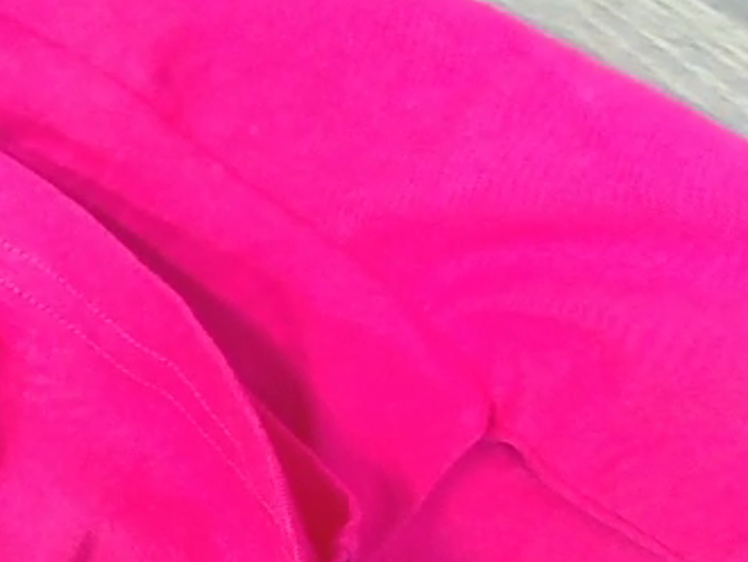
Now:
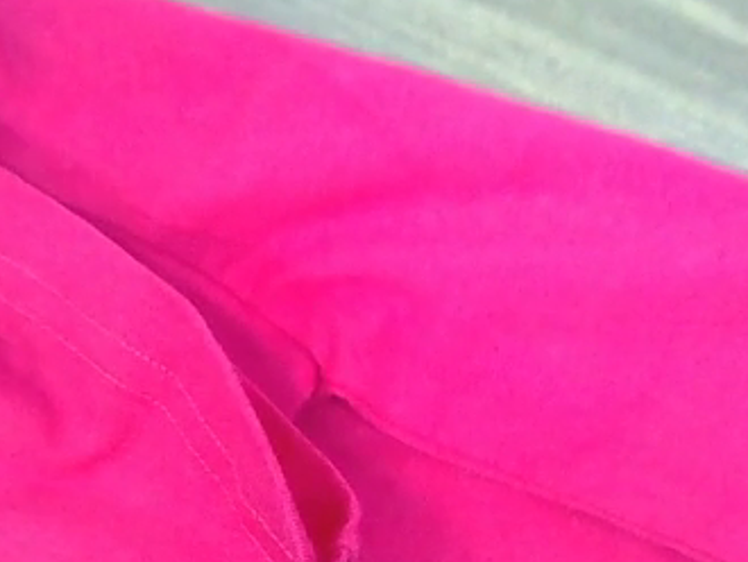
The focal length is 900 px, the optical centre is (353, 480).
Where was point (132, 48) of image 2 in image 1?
[352, 15]
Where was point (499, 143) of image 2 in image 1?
[739, 198]
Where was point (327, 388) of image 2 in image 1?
[498, 434]
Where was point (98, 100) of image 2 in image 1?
[304, 70]
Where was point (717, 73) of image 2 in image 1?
out of view
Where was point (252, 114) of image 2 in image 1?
[475, 117]
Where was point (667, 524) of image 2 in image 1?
out of view
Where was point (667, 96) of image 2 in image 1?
out of view
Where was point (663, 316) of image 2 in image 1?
out of view
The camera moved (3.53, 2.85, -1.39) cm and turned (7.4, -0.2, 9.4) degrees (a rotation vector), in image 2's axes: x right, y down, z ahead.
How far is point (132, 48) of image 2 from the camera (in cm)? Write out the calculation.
Same point in image 1: (352, 15)
Lens distortion: small
With the camera's turn undone = (352, 15) rotated by (-7.4, 0.2, -9.4) degrees = (293, 159)
Disparity in x = 293 − 132 = 161 px
Pixels from centre = 293 − 353 = -60 px
Depth = (focal length × move right − pixels from centre × move ahead) ÷ disparity = (900 × 3.53 − (-60) × (-1.39)) ÷ 161 = (3177 − 83.4) ÷ 161 = 3093.6 ÷ 161 = 19.2 cm
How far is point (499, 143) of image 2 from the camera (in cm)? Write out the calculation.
Same point in image 1: (739, 198)
Lens distortion: small
With the camera's turn undone = (739, 198) rotated by (-7.4, 0.2, -9.4) degrees = (689, 264)
Disparity in x = 689 − 499 = 190 px
Pixels from centre = 689 − 353 = 336 px
Depth = (focal length × move right − pixels from centre × move ahead) ÷ disparity = (900 × 3.53 − 336 × (-1.39)) ÷ 190 = (3177 − (-467.04)) ÷ 190 = 3644.04 ÷ 190 = 19.2 cm
